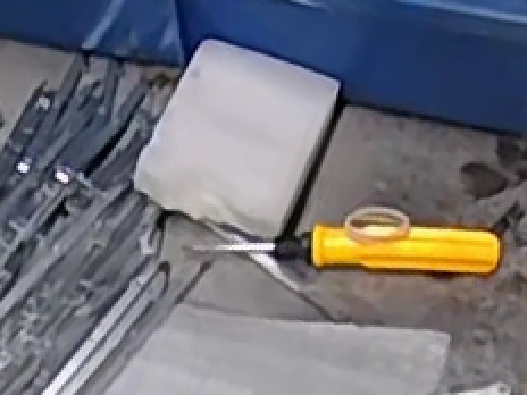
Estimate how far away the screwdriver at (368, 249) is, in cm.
48.3
